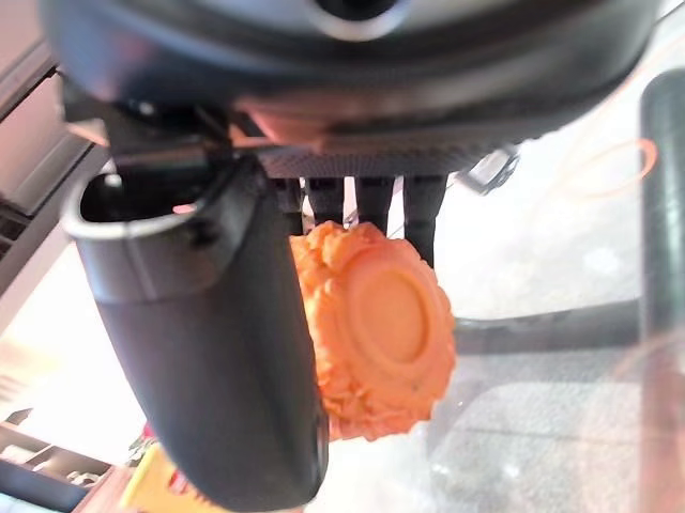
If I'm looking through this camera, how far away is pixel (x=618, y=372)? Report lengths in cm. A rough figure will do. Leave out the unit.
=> 16
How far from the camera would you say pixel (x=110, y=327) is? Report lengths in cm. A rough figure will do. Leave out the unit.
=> 5
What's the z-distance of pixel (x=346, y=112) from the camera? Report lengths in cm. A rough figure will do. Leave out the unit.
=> 5
